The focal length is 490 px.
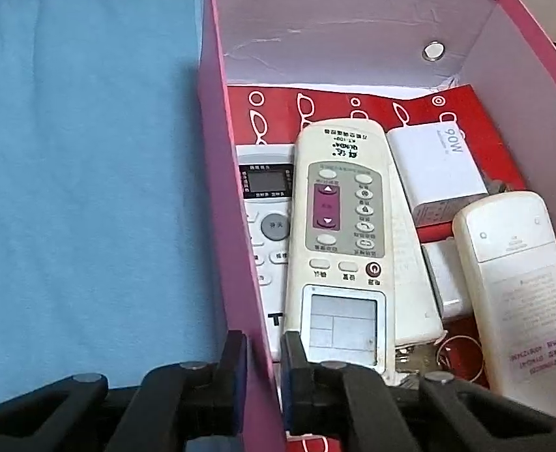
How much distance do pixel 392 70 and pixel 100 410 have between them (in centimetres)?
31.0

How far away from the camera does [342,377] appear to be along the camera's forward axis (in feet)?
0.320

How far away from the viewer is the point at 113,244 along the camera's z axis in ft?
0.835

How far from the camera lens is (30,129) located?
0.281 metres

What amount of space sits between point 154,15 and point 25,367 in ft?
0.916

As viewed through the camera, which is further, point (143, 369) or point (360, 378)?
point (143, 369)

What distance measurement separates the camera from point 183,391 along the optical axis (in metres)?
0.089

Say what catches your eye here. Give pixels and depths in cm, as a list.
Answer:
- smaller remote [269,218]: 25.0 cm
- long remote [351,231]: 24.6 cm
- face-down remote [523,297]: 22.1 cm

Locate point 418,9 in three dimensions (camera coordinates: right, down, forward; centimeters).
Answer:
(9.4, -14.3, 29.2)

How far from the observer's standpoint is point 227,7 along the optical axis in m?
0.272

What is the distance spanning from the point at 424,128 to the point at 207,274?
0.154m

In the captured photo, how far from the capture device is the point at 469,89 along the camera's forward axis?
331mm

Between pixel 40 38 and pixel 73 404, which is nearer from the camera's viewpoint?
pixel 73 404

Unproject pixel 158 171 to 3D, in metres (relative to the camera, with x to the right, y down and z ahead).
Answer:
(-0.071, -0.033, 0.283)

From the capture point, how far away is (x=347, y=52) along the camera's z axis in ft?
1.031

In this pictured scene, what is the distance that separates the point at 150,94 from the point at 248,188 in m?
0.112

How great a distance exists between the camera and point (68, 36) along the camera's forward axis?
330 millimetres

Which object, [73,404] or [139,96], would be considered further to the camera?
[139,96]
